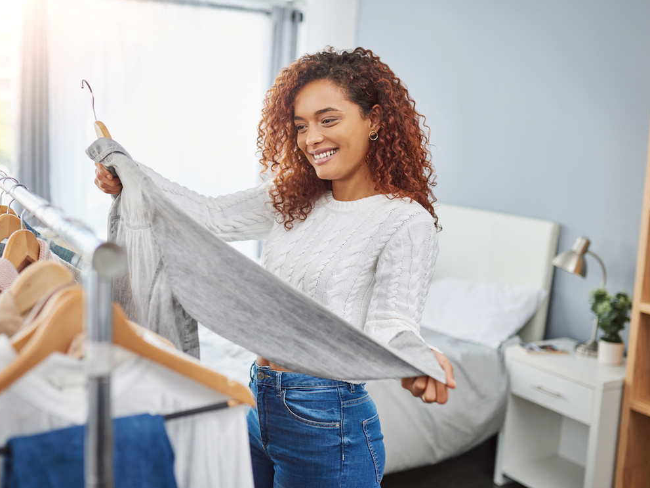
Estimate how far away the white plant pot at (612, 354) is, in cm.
230.3
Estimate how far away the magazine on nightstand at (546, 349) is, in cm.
246.1
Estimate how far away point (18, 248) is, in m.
1.020
